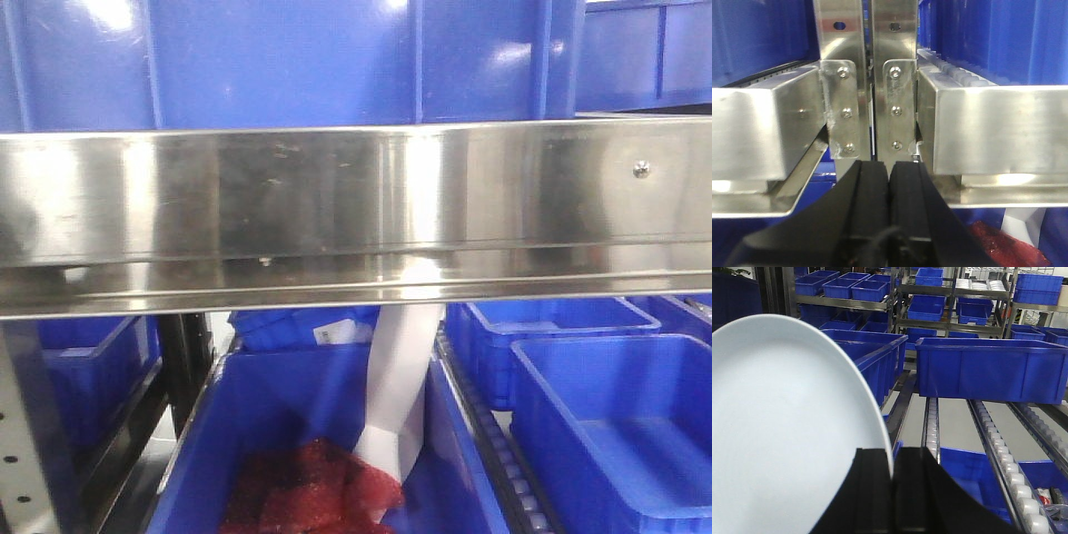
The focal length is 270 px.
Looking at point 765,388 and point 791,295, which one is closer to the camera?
point 765,388

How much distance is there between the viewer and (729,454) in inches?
6.64

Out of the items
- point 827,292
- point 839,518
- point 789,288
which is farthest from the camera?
point 827,292

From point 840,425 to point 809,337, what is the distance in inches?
2.00

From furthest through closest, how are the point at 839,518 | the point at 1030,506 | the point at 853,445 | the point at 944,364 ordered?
the point at 944,364
the point at 1030,506
the point at 853,445
the point at 839,518

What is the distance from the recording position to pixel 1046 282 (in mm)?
2405

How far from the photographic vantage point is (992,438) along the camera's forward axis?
0.611 m

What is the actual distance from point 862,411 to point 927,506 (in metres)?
0.072

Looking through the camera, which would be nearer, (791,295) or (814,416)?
(814,416)

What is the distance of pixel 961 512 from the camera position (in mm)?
71

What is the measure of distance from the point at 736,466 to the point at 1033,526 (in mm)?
353

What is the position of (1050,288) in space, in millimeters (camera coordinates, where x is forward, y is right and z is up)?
(2411, 1396, 895)

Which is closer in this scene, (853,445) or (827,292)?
(853,445)

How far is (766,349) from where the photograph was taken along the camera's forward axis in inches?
6.18

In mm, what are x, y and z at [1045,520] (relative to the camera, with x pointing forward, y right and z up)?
(361, 203, -167)

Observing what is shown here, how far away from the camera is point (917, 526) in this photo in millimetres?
75

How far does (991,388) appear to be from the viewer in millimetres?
854

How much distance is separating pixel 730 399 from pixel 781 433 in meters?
0.041

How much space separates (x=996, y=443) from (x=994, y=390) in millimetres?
322

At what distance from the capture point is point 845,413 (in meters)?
0.145

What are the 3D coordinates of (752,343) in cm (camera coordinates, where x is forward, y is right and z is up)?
(16.1, -7.9, 2.8)

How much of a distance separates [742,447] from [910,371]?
103.8cm

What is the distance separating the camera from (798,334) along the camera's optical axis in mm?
153
